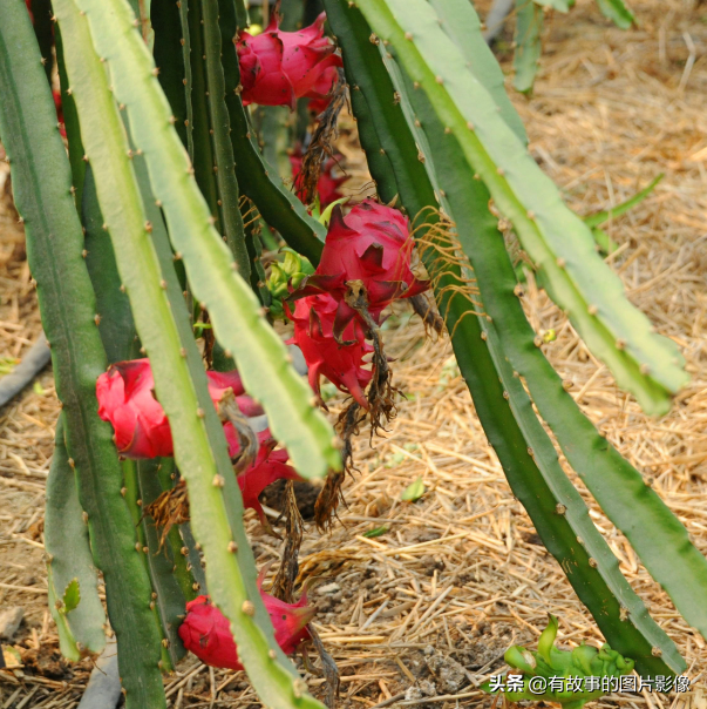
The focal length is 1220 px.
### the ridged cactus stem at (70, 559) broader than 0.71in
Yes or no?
yes

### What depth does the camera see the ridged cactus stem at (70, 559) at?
The ridged cactus stem at (70, 559) appears at a camera distance of 110.8cm.

